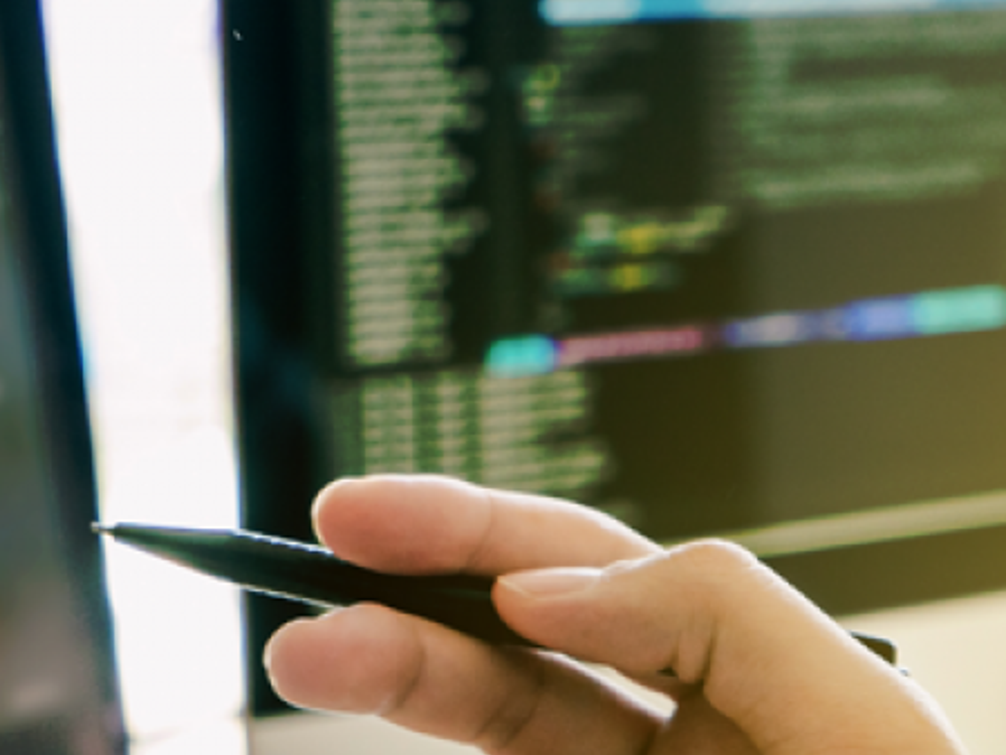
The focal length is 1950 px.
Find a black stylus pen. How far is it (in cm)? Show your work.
Position in the image: (348, 583)
Edge pixels: (95, 527), (899, 662)
Size in the image = √((899 − 95)² + (662 − 527)²) = 815 px
True size ≈ 13.5 cm
Depth = focal length × true size / size in the image = 1950 × 13.5 / 815 = 32.3 cm
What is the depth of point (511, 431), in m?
0.445
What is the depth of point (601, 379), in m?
0.454
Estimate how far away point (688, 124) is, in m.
0.459
